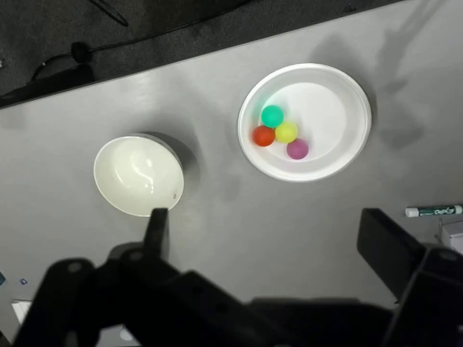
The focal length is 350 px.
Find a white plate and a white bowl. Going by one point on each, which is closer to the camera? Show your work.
White plate: at (320, 97), depth ≈ 61.4 cm
White bowl: at (137, 166), depth ≈ 73.0 cm
Compare the depths: 61.4 < 73.0
Closer to the camera: white plate
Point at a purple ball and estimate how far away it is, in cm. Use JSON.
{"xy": [298, 146], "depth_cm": 63.3}
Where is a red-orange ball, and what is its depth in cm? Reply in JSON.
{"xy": [262, 133], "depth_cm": 62.9}
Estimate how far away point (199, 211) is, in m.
0.780
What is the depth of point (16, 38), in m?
1.427
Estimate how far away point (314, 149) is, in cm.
66.4
